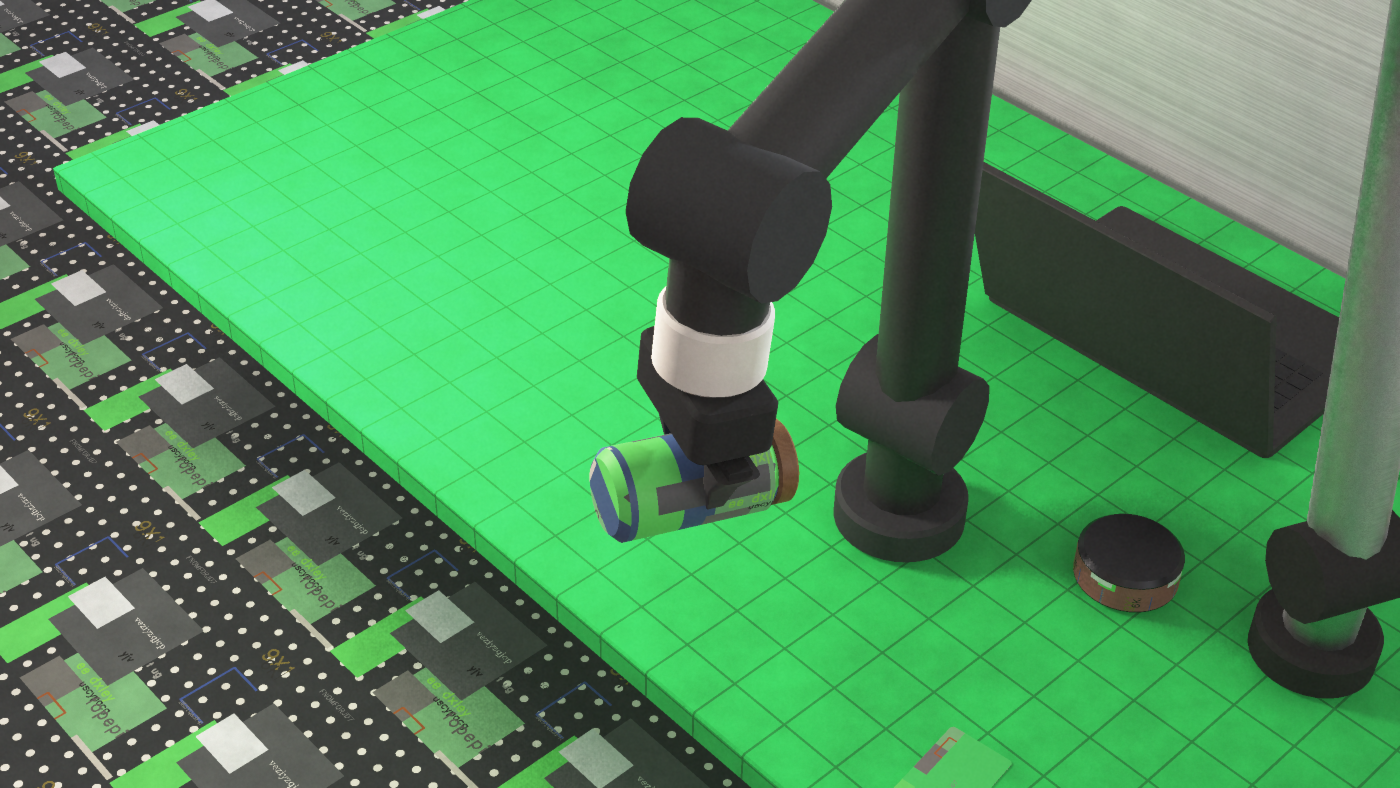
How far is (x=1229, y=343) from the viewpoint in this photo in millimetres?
1569

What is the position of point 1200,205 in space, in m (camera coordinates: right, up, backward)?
(0.514, 0.194, -1.959)

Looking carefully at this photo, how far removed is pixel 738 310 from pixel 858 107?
14.3 cm

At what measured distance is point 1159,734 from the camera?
142.8 centimetres

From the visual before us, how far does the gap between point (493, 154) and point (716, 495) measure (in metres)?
0.88

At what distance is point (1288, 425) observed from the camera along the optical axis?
1.68 metres

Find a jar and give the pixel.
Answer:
(674, 486)

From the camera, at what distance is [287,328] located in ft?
5.83

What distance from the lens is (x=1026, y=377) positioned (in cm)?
174.3

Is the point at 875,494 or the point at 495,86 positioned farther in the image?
the point at 495,86

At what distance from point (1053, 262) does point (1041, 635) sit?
360 mm

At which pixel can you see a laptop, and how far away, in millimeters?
(1158, 312), 1616 millimeters

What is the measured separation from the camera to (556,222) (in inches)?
75.40

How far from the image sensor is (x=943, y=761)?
1403 millimetres

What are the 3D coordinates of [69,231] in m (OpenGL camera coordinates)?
(-0.977, 0.252, -2.956)

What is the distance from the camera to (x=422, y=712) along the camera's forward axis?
2.24 metres

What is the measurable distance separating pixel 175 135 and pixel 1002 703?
109.9cm

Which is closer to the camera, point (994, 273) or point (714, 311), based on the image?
point (714, 311)
